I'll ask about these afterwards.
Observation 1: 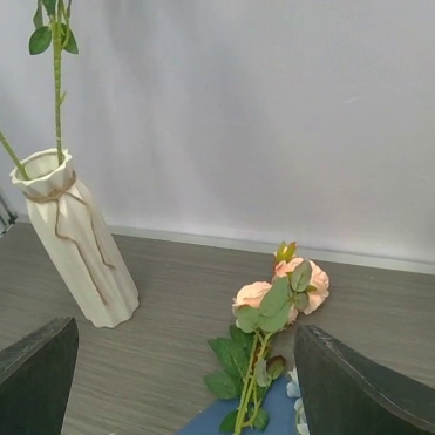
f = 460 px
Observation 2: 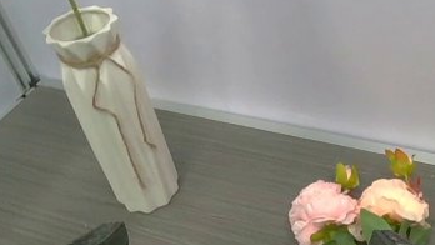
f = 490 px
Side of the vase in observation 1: left.
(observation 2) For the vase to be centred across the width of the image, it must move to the right.
